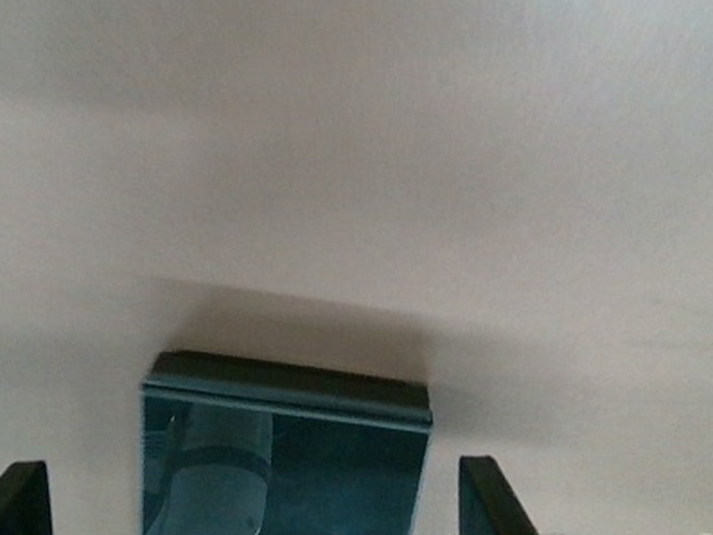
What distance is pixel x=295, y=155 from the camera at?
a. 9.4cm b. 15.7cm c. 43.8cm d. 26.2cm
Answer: b
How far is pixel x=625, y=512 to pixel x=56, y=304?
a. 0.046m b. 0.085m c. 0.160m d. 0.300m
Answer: c
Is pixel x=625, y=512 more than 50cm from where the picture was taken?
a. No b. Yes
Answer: a
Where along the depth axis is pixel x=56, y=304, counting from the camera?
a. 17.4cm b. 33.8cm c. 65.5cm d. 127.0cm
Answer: a
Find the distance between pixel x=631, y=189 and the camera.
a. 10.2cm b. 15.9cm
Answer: b
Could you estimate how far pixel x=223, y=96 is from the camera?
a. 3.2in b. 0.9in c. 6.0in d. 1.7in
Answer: c
